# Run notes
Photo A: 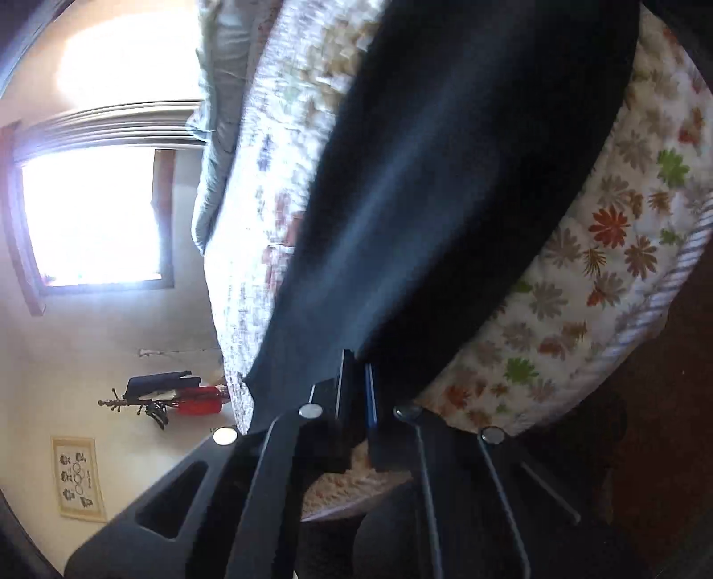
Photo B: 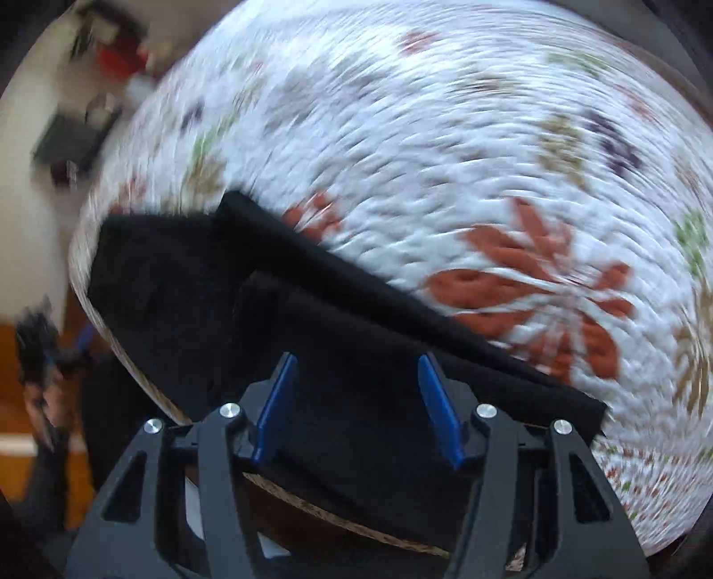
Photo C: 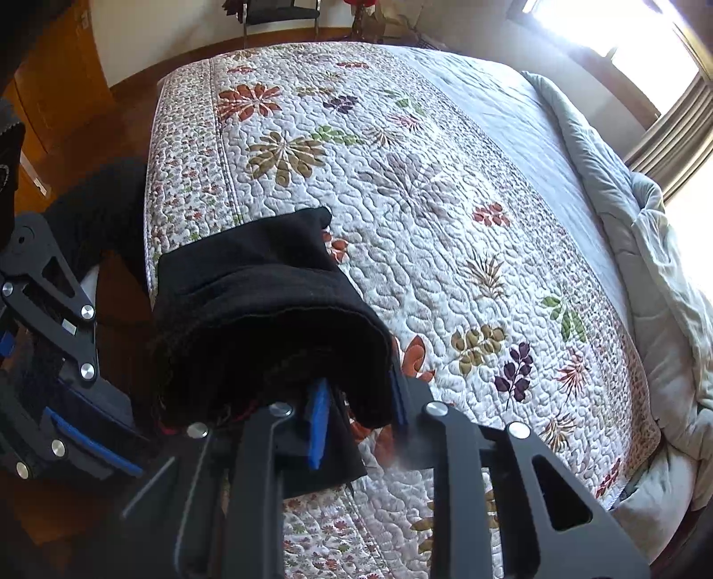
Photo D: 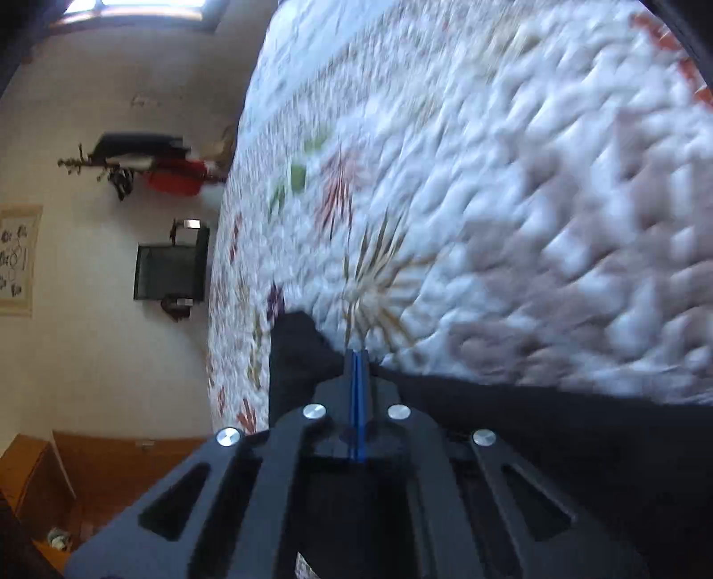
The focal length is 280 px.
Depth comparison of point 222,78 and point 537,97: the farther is point 222,78.
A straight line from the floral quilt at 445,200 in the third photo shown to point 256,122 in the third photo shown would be 0.39 metres long.
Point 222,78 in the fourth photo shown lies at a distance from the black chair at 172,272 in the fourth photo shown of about 1.61 metres.
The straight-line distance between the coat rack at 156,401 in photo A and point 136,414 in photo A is 0.45 metres.
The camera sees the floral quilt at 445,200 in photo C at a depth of 0.43 metres.
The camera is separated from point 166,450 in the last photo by 1.50 metres.
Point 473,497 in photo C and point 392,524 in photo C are 0.29 metres apart.
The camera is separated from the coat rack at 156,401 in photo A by 1.88 metres.
